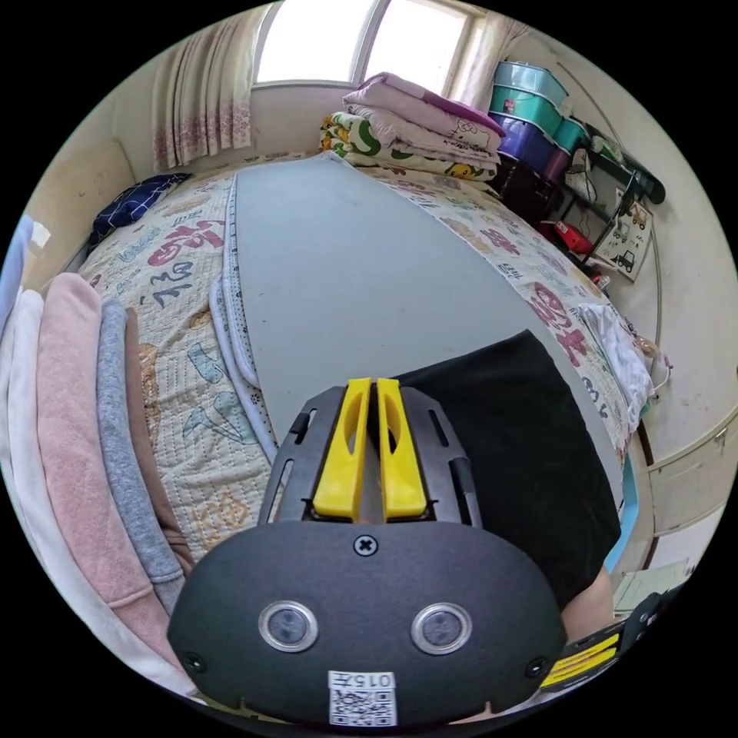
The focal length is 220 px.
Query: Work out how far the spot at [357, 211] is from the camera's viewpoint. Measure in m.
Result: 0.460 m
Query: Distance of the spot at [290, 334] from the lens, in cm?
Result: 25.2 cm
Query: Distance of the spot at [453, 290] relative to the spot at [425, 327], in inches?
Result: 4.8 in
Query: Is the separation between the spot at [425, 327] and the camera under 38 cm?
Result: yes
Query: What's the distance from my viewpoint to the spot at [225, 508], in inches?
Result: 6.8 in
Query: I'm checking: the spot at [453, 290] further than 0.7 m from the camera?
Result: no
